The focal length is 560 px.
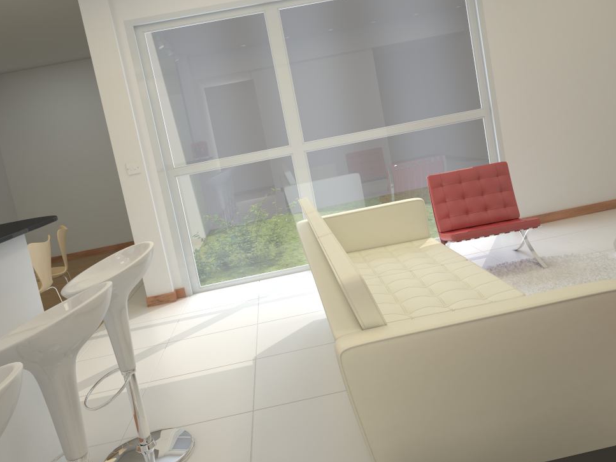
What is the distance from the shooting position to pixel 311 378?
3301mm

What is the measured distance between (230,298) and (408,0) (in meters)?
3.35

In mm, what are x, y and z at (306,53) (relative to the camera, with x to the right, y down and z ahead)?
(-13, -1729, 5419)

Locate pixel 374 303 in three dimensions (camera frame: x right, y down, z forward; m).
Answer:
(0.21, 0.23, 1.83)

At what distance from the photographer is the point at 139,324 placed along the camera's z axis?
5046 mm

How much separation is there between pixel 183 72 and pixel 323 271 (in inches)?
136

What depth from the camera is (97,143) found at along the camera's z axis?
9.32 m

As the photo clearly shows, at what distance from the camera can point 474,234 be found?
434 centimetres

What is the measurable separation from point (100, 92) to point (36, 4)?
1519 mm

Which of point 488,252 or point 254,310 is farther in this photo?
point 488,252

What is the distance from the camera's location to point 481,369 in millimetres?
1771

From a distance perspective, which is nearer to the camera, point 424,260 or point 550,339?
point 550,339

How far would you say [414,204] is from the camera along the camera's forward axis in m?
4.19

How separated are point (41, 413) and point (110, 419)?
0.81 metres

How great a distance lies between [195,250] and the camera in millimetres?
5660

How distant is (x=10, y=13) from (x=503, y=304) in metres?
6.18

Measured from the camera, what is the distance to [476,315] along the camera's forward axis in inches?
69.3

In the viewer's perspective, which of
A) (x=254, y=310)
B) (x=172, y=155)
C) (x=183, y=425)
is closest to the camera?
(x=183, y=425)

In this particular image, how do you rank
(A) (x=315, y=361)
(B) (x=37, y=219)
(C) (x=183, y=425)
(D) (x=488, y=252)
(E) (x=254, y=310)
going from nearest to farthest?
(B) (x=37, y=219)
(C) (x=183, y=425)
(A) (x=315, y=361)
(E) (x=254, y=310)
(D) (x=488, y=252)

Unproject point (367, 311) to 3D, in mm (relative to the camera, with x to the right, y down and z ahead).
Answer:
(192, 259, 1827)

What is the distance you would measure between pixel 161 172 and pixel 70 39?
138 inches

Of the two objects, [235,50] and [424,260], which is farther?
[235,50]

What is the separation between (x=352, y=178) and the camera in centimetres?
566
